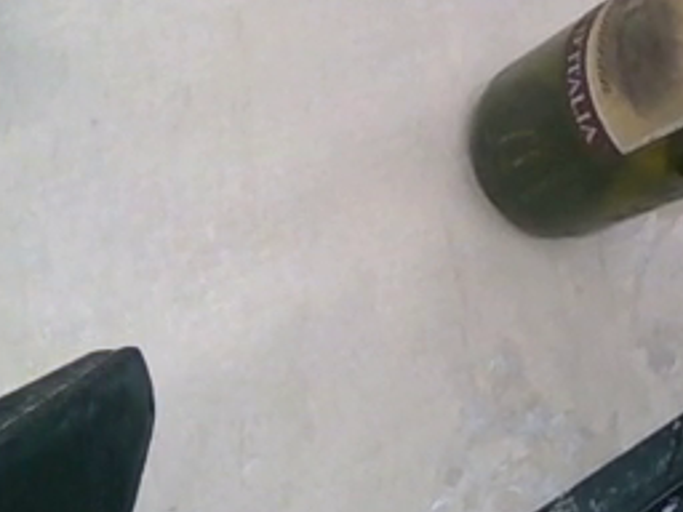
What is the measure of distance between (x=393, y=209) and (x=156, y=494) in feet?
0.419

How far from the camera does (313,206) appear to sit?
41.2cm

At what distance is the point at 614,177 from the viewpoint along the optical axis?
37.2 cm

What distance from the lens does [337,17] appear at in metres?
0.431

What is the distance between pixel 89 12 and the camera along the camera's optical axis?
39.5 cm

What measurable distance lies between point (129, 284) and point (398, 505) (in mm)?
117

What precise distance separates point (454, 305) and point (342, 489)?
78 mm

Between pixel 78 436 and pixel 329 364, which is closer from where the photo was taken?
pixel 78 436

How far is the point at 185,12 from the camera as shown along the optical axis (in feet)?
1.338

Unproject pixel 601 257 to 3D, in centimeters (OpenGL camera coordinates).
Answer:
(10.6, -0.1, -45.7)

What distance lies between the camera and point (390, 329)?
414 millimetres

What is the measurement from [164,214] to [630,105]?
0.510 feet

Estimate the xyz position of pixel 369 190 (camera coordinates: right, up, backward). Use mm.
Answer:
(12, 24, -422)

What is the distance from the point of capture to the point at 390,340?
41.3cm

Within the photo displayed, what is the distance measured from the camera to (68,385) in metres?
0.132

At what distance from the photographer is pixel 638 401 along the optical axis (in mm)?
449

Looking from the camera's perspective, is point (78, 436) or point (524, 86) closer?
point (78, 436)

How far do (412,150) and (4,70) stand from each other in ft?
0.466

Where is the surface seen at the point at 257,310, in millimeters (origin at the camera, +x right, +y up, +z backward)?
(-26, -18, -396)

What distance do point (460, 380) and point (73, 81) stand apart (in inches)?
6.57
